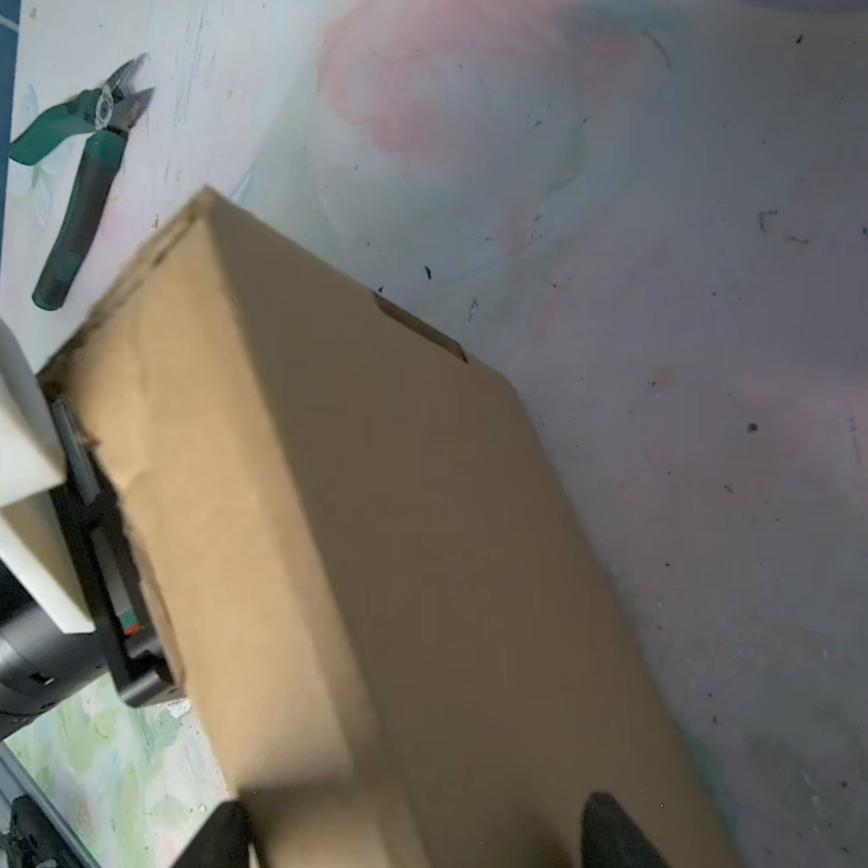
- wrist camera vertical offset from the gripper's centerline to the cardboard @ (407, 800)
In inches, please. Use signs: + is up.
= +0.7
